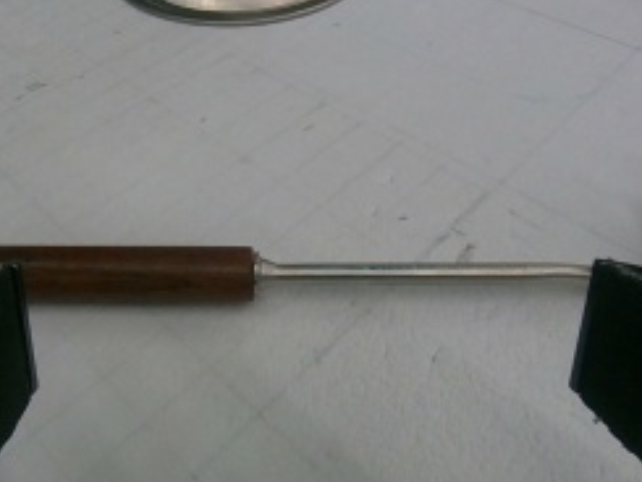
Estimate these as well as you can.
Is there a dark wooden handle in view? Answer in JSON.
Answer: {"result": true}
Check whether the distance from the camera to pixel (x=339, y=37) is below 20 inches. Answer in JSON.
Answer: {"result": true}
